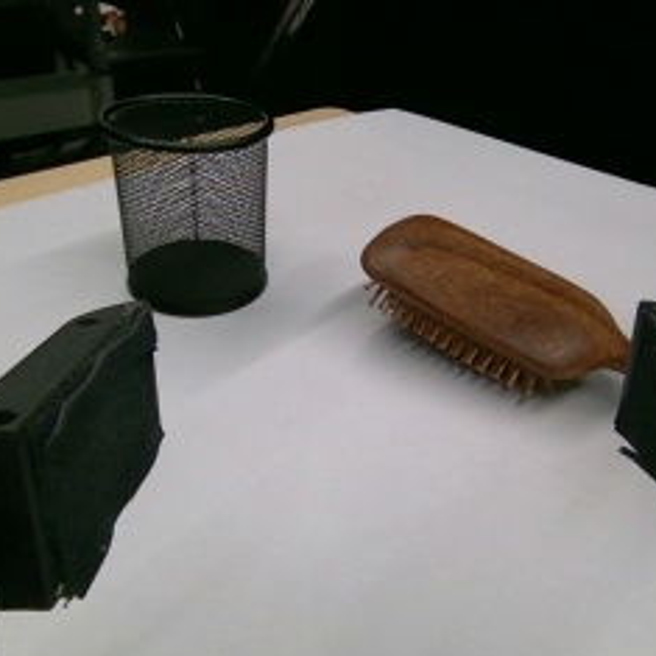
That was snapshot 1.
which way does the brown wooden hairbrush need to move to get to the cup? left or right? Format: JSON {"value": "left"}
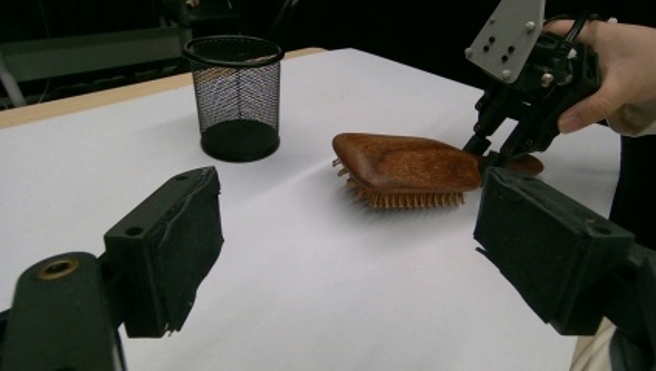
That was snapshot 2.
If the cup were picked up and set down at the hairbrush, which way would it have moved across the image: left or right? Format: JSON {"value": "right"}
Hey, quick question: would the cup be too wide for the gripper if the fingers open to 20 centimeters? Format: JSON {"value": false}
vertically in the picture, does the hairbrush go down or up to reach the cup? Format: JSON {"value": "up"}
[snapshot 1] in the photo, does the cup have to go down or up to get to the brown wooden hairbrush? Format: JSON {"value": "down"}
